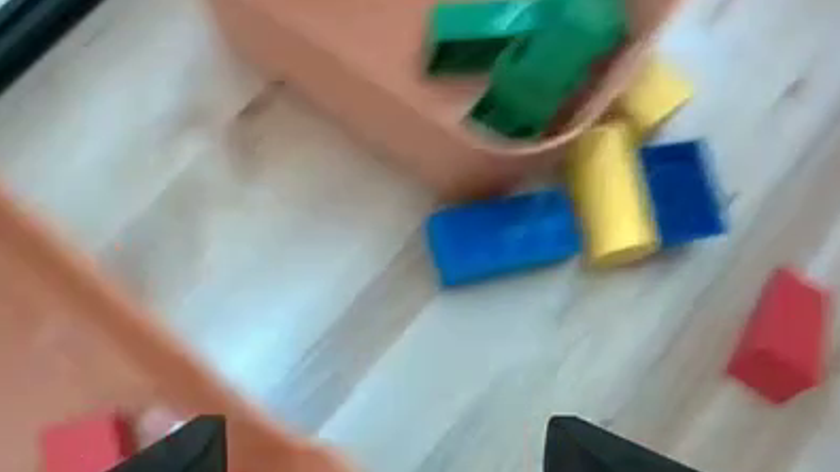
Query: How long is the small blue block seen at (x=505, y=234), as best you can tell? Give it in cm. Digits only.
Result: 6.8
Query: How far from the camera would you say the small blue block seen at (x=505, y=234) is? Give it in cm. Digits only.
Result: 31.0
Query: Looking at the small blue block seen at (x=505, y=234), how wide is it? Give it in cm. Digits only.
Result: 3.4
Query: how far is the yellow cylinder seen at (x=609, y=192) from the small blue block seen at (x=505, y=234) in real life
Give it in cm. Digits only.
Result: 5.0
